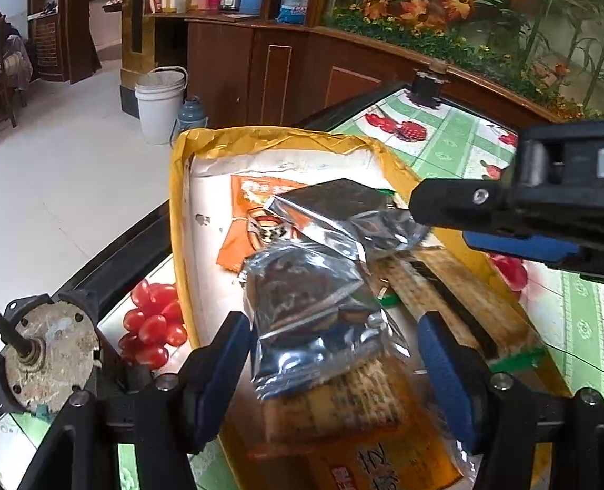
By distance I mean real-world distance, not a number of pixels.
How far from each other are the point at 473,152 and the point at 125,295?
1.550 feet

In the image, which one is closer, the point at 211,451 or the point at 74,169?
the point at 211,451

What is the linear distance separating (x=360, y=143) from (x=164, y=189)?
1.379 m

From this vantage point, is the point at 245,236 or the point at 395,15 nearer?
the point at 245,236

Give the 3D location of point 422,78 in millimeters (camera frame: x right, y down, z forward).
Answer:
(215, -305, 505)

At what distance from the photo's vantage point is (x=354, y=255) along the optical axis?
0.155 metres

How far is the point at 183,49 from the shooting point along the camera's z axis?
167.8 cm

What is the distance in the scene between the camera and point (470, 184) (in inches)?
3.85

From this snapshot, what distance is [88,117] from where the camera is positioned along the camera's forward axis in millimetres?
1926

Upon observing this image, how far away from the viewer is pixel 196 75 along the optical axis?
142.9 centimetres

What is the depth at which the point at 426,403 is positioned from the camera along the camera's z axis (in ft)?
0.384

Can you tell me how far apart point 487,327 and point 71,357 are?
0.615 ft

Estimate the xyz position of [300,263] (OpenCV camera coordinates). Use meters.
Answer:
(-0.001, 0.008, 0.143)

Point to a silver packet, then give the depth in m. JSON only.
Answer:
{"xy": [316, 325], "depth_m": 0.123}

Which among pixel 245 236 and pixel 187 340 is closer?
pixel 187 340

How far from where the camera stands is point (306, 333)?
121 millimetres

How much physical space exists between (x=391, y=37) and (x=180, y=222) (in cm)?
130.3

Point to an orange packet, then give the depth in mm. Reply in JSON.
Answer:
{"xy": [380, 472], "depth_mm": 118}

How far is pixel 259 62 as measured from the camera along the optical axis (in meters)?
1.265
